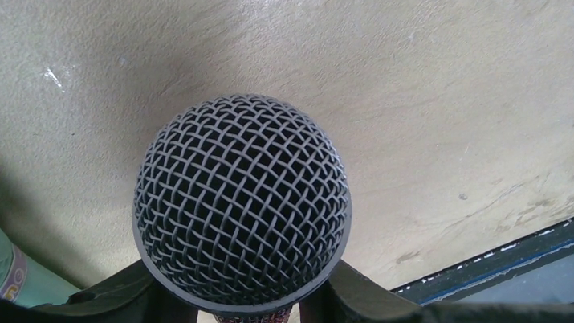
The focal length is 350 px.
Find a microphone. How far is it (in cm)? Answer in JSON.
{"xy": [242, 208], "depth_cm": 7.4}
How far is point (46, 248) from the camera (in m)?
0.150
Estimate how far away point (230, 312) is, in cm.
8.2
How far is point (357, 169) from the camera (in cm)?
17.8
